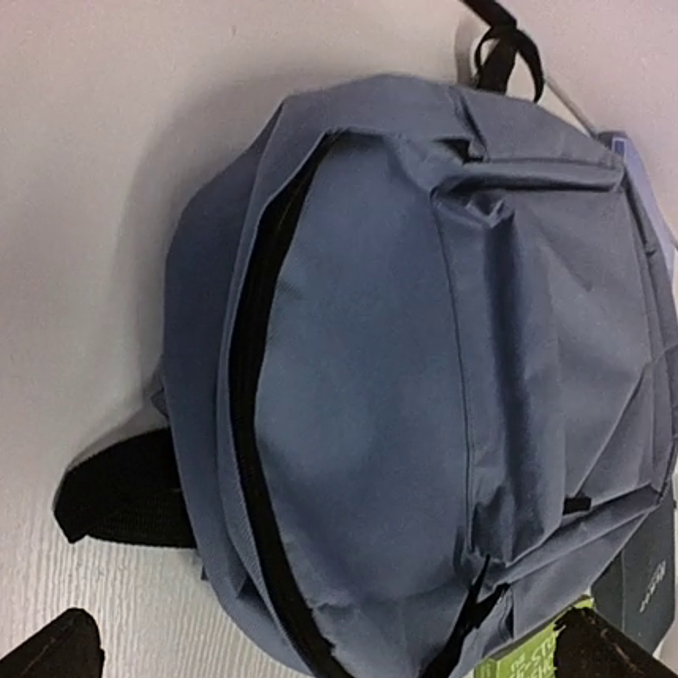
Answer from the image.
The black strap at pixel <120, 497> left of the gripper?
Yes
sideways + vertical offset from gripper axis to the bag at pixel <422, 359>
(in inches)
Shift 1.8 inches right and 1.0 inches down.
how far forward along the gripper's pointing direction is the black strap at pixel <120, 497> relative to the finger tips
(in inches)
Estimated 4.0 inches.
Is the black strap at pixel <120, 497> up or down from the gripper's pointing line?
Move down.
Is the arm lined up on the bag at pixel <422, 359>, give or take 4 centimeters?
No
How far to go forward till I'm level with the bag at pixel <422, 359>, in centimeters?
About 18.9 centimeters, forward only.
